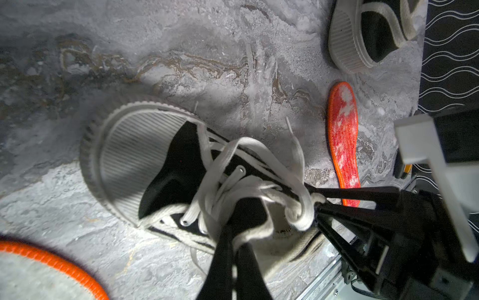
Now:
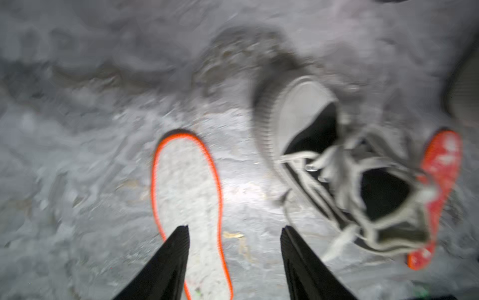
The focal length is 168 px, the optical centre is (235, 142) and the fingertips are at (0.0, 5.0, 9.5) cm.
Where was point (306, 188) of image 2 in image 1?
[192, 245]
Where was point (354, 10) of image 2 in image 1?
out of view
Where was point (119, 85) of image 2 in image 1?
out of view
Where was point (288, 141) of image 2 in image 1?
[142, 198]
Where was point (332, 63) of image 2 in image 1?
[187, 54]
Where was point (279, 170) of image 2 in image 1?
[154, 231]
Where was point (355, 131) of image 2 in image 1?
[221, 157]
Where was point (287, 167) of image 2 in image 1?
[156, 231]
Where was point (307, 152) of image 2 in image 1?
[172, 207]
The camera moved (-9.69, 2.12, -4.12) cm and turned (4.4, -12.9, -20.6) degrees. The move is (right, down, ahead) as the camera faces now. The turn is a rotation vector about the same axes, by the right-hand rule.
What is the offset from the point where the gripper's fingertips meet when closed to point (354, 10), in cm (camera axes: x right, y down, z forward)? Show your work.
Same point in image 1: out of view, so can't triangulate
Estimated depth ≈ 19.1 cm
Right of the camera ≈ 13.7 cm
Down from the camera ≈ -14.0 cm
Offset = (right, down, depth) - fingertips = (13.7, -14.0, 19.1) - (0.0, 5.0, 9.5) = (13.7, -19.0, 9.6) cm
Would the fingertips close on that exact spot? no
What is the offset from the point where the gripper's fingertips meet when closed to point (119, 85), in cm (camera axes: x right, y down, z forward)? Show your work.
Same point in image 1: out of view, so can't triangulate
Estimated depth ≈ 15.9 cm
Right of the camera ≈ -11.0 cm
Down from the camera ≈ -5.0 cm
Offset = (right, down, depth) - fingertips = (-11.0, -5.0, 15.9) - (0.0, 5.0, 9.5) = (-11.0, -10.0, 6.4) cm
Would the fingertips close on that exact spot? no
